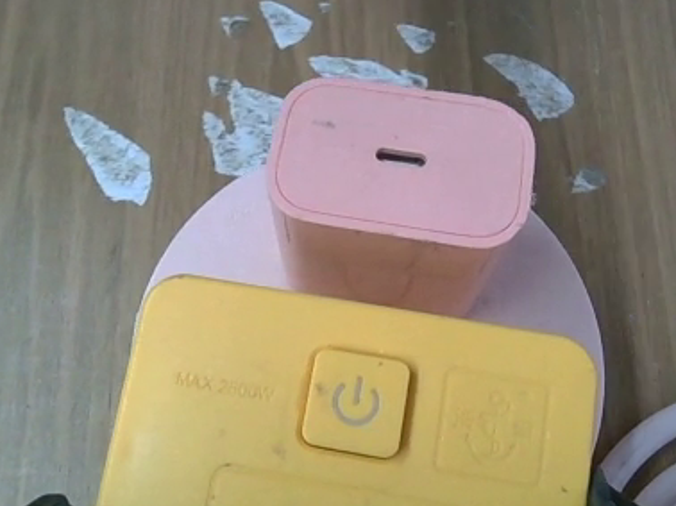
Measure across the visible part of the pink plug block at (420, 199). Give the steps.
Physical span ~ 4.1 cm
Endpoints: (269, 178), (526, 214)
Apparent span = sqrt((526 - 269)**2 + (214 - 178)**2) = 260 px
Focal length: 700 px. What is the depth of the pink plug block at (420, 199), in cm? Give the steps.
Depth = focal length * physical span / apparent span = 700 * 4.1 / 260 = 11.0 cm
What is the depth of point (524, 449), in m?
0.083
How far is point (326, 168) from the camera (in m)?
0.112
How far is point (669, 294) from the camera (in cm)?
18.0
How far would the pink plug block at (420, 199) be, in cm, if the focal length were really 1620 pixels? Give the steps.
Depth = focal length * physical span / apparent span = 1620 * 4.1 / 260 = 25.5 cm
